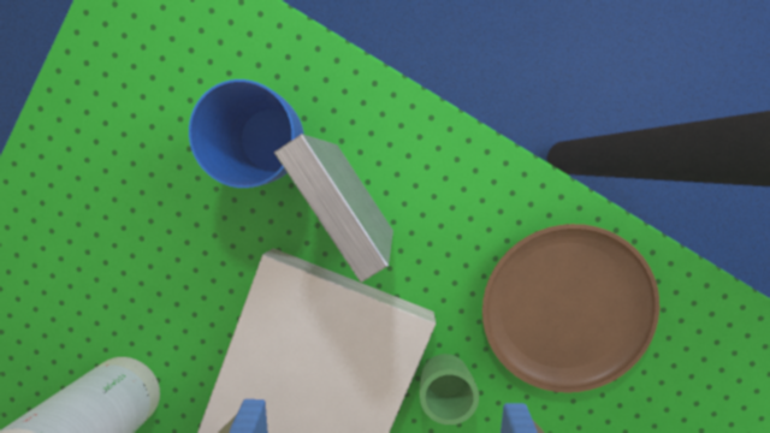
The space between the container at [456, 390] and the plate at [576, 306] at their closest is 2.5 centimeters.
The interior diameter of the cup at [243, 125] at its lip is 6.6 centimeters.
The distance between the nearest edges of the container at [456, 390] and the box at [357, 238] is 10.6 centimeters.
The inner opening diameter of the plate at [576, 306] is 13.1 centimeters.
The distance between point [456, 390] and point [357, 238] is 20.3 centimeters.
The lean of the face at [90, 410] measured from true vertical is 0 degrees.
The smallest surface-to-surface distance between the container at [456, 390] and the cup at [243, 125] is 18.6 centimeters.
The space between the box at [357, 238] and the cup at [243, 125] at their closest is 0.6 centimeters.
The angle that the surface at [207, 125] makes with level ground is 86 degrees.
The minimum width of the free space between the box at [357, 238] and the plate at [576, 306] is 8.4 centimeters.
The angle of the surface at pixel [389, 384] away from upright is 90 degrees.
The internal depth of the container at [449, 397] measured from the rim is 2.9 centimeters.
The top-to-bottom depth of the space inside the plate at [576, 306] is 0.9 centimeters.
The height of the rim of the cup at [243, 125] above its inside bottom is 6.5 centimeters.
